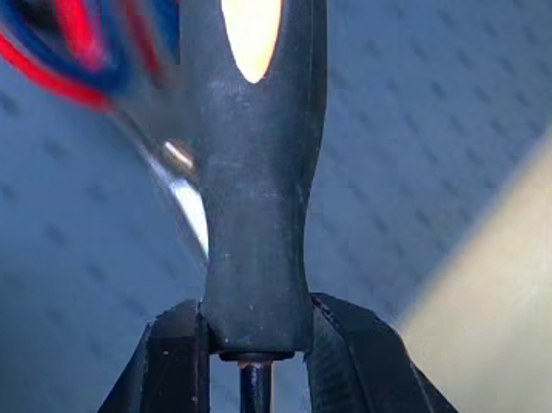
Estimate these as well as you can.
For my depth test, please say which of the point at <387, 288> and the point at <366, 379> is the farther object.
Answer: point at <387, 288>
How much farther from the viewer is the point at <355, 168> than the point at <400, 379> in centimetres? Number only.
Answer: 23
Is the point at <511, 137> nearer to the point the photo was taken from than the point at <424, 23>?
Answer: no
